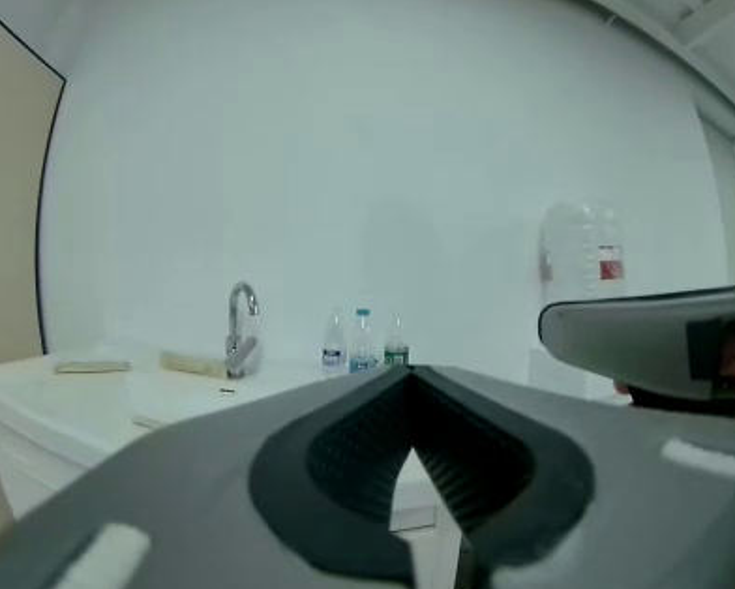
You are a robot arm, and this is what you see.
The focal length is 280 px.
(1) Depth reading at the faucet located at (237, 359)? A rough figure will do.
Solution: The camera is separated from the faucet located at (237, 359) by 0.76 metres.
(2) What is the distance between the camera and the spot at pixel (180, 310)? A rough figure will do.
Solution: From where the picture was taken, the spot at pixel (180, 310) is about 0.83 metres away.
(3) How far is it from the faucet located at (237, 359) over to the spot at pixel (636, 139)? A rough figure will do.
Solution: A string stretched from the faucet located at (237, 359) to the spot at pixel (636, 139) would measure 1.95 metres.
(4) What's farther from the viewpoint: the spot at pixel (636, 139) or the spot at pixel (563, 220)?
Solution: Between the spot at pixel (636, 139) and the spot at pixel (563, 220), the greater distance from the camera belongs to the spot at pixel (636, 139).
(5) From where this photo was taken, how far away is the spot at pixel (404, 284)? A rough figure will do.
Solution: Seen from the camera, the spot at pixel (404, 284) lies at a depth of 0.88 metres.
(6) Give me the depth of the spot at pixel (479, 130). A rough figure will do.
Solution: The camera is separated from the spot at pixel (479, 130) by 0.85 metres.
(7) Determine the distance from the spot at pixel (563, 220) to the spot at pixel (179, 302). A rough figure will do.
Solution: A straight line from the spot at pixel (563, 220) to the spot at pixel (179, 302) would be 1.23 metres long.
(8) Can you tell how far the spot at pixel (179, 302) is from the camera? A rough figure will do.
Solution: Looking through the camera, the spot at pixel (179, 302) is about 0.83 metres away.
